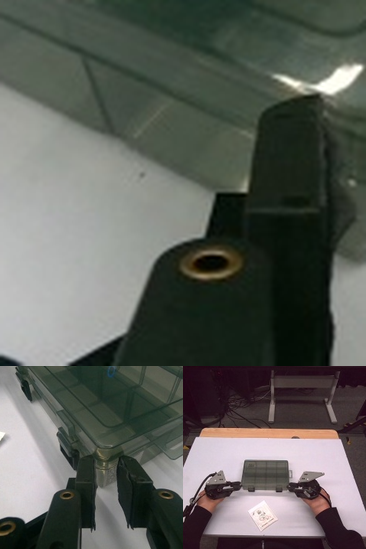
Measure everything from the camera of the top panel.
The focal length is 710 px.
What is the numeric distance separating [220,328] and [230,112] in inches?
2.41

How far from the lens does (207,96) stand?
121 millimetres

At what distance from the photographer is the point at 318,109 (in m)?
0.094

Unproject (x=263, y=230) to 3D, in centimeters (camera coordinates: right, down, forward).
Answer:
(0.9, 0.5, 7.5)

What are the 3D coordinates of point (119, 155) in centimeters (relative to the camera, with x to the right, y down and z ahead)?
(-1.3, -0.6, 16.4)

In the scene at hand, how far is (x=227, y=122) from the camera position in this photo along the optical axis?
0.408ft

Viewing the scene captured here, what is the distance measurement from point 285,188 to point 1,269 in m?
0.088

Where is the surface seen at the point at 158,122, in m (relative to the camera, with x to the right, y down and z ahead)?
(-0.004, -0.012, 0.144)

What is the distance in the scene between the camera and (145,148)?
15.9cm

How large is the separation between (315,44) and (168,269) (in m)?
0.046

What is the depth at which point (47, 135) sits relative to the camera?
0.171 metres

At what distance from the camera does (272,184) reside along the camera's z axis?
0.259ft

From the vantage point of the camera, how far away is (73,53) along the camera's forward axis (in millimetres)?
145

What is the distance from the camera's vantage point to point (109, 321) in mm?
140

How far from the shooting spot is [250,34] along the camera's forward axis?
11.5cm

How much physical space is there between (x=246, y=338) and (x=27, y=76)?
0.119 m
